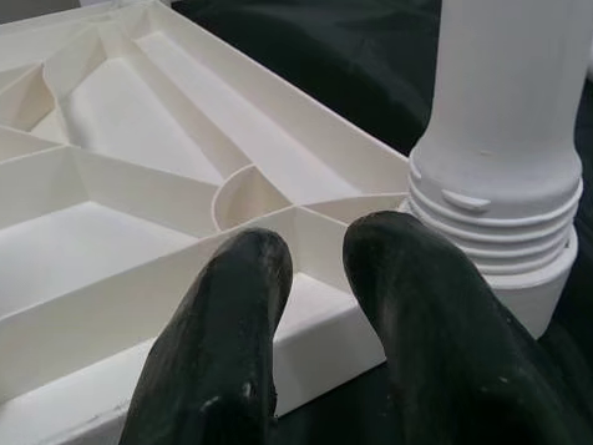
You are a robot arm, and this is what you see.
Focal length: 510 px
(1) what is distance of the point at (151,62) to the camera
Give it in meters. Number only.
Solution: 0.360
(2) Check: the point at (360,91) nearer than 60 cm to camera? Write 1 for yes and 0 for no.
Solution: 1
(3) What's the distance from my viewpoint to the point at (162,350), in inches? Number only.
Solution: 2.6
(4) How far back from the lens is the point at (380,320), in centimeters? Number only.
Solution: 8.6
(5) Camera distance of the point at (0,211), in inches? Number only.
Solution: 9.0
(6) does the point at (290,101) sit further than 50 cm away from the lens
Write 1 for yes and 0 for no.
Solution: 0
